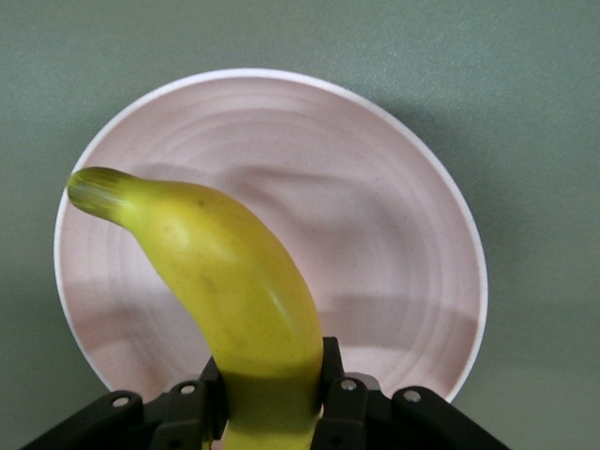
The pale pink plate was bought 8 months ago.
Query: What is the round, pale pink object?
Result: A plate
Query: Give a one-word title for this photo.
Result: Banana
Query: how much further is pixel (182, 370) than the pale pink plate @ (375, 235) from the cam
Reply in plain English.
Result: About 1.5 inches.
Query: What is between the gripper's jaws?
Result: A yellow banana
Query: Need depth of the yellow banana @ (235, 292) from the camera. Reply in plain English.
Result: I'd estimate 4.4 inches.
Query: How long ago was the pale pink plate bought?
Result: 8 months ago
Query: Any idea how far pixel (472, 68) is from pixel (361, 17)? Reply in plain English.
Result: I'd say 1.9 inches.
